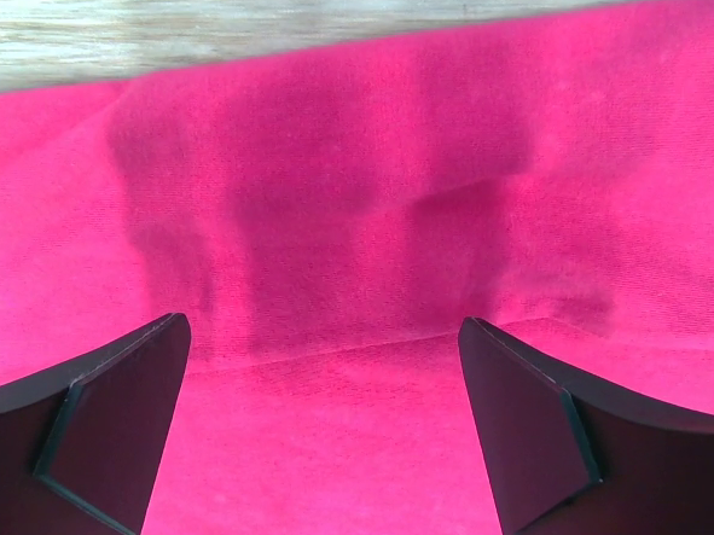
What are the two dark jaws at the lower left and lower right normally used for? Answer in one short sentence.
They are normally used for gripping and picking up objects.
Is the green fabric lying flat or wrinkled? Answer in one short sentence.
The fabric is bright pink, not green, and it is wrinkled.
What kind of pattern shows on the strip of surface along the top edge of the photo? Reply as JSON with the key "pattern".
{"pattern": "wood grain"}
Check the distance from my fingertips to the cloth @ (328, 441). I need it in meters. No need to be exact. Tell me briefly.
About 0.05 m.
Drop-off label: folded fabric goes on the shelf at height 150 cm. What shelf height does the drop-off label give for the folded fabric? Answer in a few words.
150 cm
